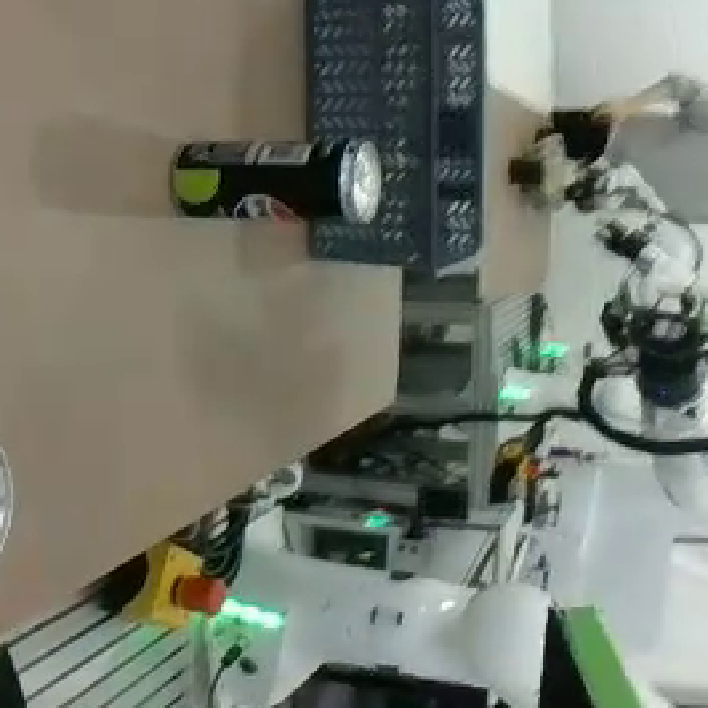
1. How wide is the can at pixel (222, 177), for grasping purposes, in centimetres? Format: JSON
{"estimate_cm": 5.1}
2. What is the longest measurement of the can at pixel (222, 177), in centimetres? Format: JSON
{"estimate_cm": 14.7}
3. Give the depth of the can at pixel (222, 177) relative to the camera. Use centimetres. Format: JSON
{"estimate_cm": 65.7}
